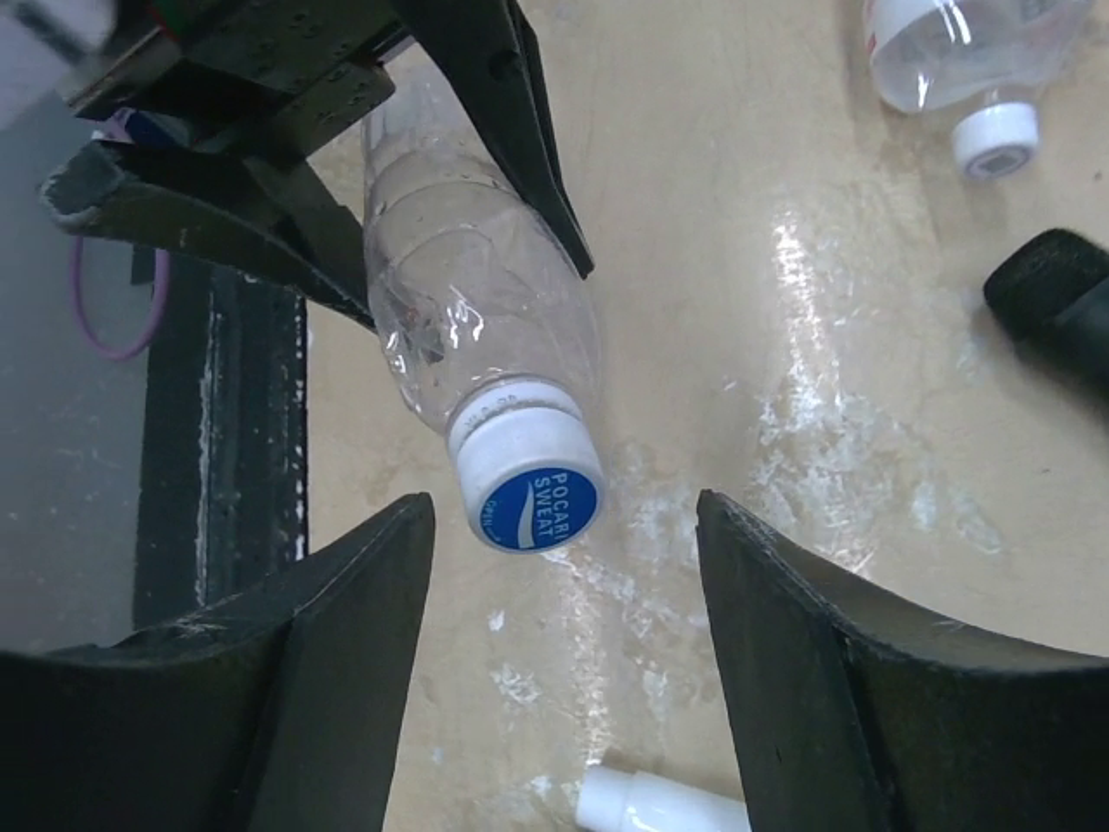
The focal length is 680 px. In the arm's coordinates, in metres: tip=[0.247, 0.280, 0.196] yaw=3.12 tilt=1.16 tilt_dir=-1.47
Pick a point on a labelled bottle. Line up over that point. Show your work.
Labelled bottle: pixel (479, 302)
Where the gripper would land: (561, 508)
Offset right in the image ≈ -0.019 m
Offset up in the image ≈ 0.048 m
Image right, in the arm's axes = (cos(yaw), sin(yaw)) = (cos(3.12), sin(3.12)) = (-1.000, 0.022)
Image up, in the arm's axes = (-sin(yaw), cos(yaw)) = (-0.022, -1.000)
Move = offset right × image right + offset up × image up = -0.019 × (-1.000, 0.022) + 0.048 × (-0.022, -1.000) = (0.018, -0.048) m
New position = tip + move = (0.247, 0.280) + (0.018, -0.048) = (0.265, 0.232) m
Length of the move = √(0.018² + (-0.048)²) = 0.051 m
Lined up to begin with (within 0.02 m)? 0.051 ≥ 0.02, so no
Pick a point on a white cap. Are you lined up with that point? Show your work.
White cap: pixel (995, 139)
Where the gripper would land: (561, 508)
Offset right in the image ≈ 0.145 m
Offset up in the image ≈ 0.159 m
Image right, in the arm's axes = (cos(yaw), sin(yaw)) = (cos(3.12), sin(3.12)) = (-1.000, 0.022)
Image up, in the arm's axes = (-sin(yaw), cos(yaw)) = (-0.022, -1.000)
Move = offset right × image right + offset up × image up = 0.145 × (-1.000, 0.022) + 0.159 × (-0.022, -1.000) = (-0.148, -0.156) m
New position = tip + move = (0.247, 0.280) + (-0.148, -0.156) = (0.099, 0.124) m
Length of the move = √((-0.148)² + (-0.156)²) = 0.215 m
Lined up (within 0.02 m)? 0.215 ≥ 0.02, so no
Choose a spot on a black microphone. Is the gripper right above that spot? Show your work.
Black microphone: pixel (1049, 293)
Where the gripper would land: (561, 508)
Offset right in the image ≈ 0.157 m
Offset up in the image ≈ 0.096 m
Image right, in the arm's axes = (cos(yaw), sin(yaw)) = (cos(3.12), sin(3.12)) = (-1.000, 0.022)
Image up, in the arm's axes = (-sin(yaw), cos(yaw)) = (-0.022, -1.000)
Move = offset right × image right + offset up × image up = 0.157 × (-1.000, 0.022) + 0.096 × (-0.022, -1.000) = (-0.159, -0.093) m
New position = tip + move = (0.247, 0.280) + (-0.159, -0.093) = (0.088, 0.187) m
Length of the move = √((-0.159)² + (-0.093)²) = 0.184 m
Lined up (within 0.02 m)? 0.184 ≥ 0.02, so no
